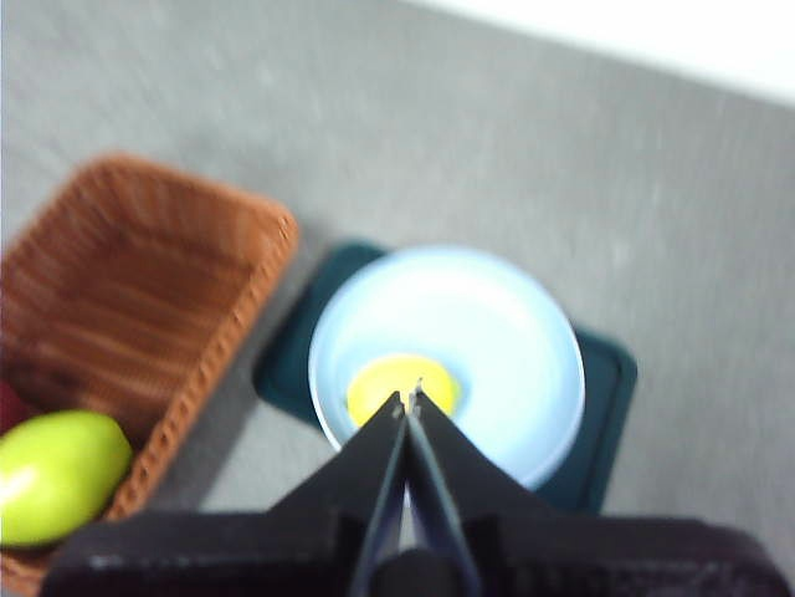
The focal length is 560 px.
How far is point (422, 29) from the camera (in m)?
0.68
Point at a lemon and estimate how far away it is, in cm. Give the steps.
Location: (390, 373)
Edges: (346, 394), (455, 380)
Span in pixels = sqrt((455 - 346)^2 + (394 - 380)^2) = 110 px
Real span: about 7.4 cm
Distance = focal length * real span / span in pixels = 560 * 7.4 / 110 = 37.7 cm
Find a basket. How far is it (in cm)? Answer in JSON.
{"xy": [142, 276], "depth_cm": 46.9}
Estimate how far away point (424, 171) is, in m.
0.56
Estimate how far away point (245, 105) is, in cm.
60.2
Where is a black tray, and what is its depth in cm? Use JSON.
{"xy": [575, 488], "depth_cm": 38.8}
